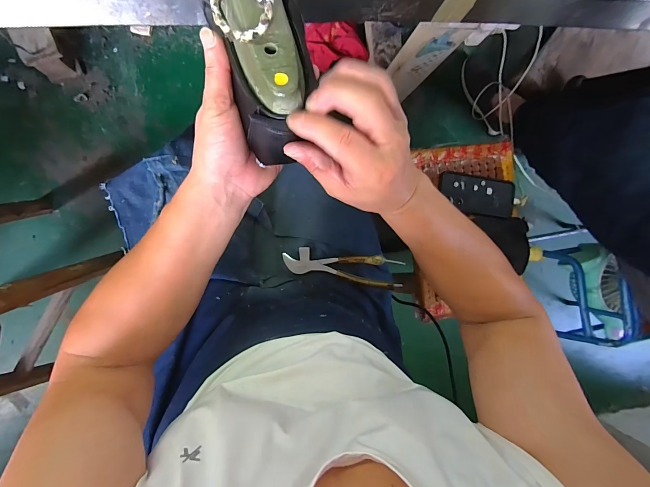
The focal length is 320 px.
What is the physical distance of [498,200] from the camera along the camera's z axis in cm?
68.0

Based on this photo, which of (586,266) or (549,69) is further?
(549,69)

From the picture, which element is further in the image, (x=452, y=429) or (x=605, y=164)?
(x=605, y=164)

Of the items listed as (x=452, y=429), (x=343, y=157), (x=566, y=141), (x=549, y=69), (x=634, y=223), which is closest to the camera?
(x=343, y=157)

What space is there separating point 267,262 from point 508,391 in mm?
402

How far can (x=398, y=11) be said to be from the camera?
1.343ft

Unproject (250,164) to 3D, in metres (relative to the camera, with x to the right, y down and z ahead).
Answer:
(-0.070, -0.073, 0.296)

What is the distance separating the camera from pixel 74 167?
3.158 ft

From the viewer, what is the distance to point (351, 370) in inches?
13.19

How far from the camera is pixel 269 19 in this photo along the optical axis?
22.3 cm

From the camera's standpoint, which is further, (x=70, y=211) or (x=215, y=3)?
(x=70, y=211)

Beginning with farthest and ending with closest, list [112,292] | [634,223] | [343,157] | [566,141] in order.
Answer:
[566,141], [634,223], [112,292], [343,157]

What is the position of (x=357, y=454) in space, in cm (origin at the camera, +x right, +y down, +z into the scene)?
(2.4, 15.5, 22.8)

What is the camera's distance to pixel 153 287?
0.29 metres

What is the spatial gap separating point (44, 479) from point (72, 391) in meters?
0.07

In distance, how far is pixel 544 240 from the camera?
1.26 m

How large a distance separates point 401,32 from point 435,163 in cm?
62.3

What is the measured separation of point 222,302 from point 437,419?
0.33 metres

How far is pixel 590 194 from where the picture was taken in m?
0.78

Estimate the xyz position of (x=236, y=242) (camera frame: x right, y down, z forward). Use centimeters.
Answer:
(-14.8, -0.1, 52.4)

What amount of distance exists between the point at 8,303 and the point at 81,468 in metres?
0.58

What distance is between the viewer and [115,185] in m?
0.51

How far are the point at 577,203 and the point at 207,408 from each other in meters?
0.95
